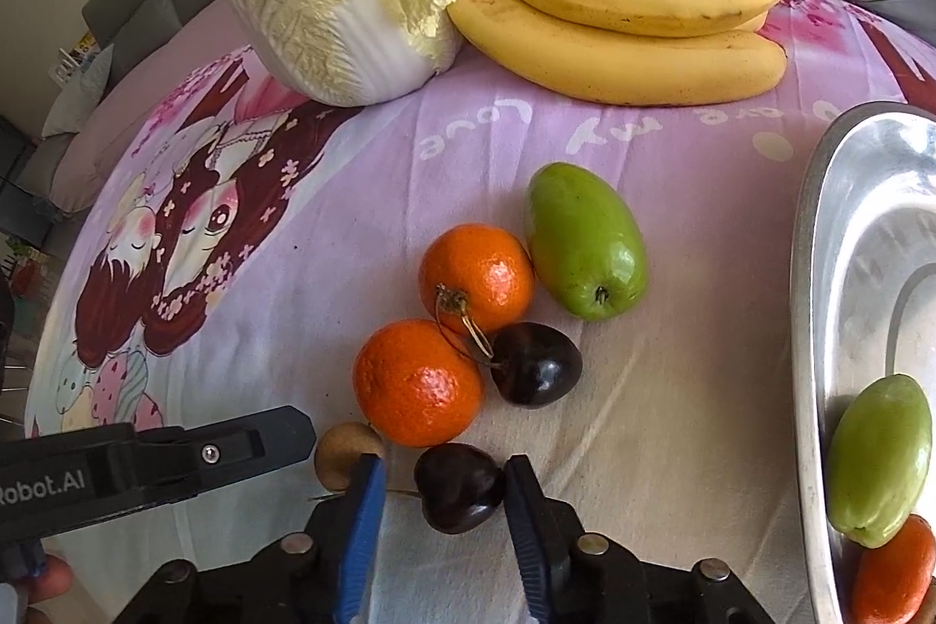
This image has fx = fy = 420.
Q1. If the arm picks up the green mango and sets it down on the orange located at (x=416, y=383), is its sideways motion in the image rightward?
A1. no

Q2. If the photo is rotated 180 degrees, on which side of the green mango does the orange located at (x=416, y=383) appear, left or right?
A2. right

